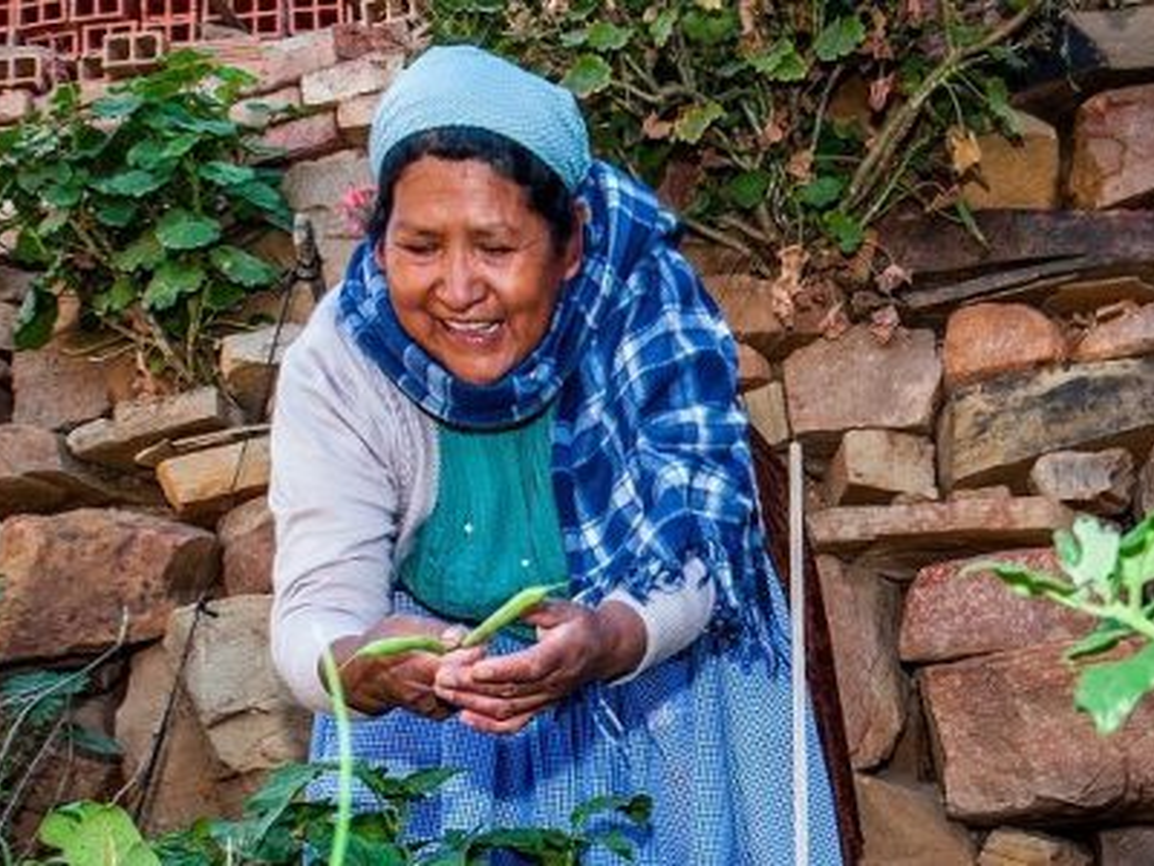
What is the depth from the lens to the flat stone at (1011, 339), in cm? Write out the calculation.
Opposite edges: (941, 360), (1064, 331)
Real size across the line of sight ~ 20.4 cm
Size in pixels = sqrt((1064 - 941)**2 + (360 - 331)**2) = 126 px
Focal length ~ 2110 px
Distance from the camera = focal length * real size / size in pixels = 2110 * 20.4 / 126 = 341.6 cm
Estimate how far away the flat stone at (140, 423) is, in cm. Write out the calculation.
Opposite edges: (73, 455), (221, 391)
Real size across the line of sight ~ 27.8 cm
Size in pixels = sqrt((221 - 73)**2 + (455 - 391)**2) = 161 px
Distance from the camera = focal length * real size / size in pixels = 2110 * 27.8 / 161 = 364.3 cm
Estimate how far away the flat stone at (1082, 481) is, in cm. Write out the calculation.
Opposite edges: (1028, 481), (1135, 481)
Real size across the line of sight ~ 16.6 cm
Size in pixels = 1135 - 1028 = 107 px
Distance from the camera = focal length * real size / size in pixels = 2110 * 16.6 / 107 = 327.3 cm
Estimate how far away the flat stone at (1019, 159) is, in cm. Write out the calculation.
Opposite edges: (1016, 109), (1016, 209)
Real size across the line of sight ~ 16.7 cm
Size in pixels = 209 - 109 = 100 px
Distance from the camera = focal length * real size / size in pixels = 2110 * 16.7 / 100 = 352.4 cm
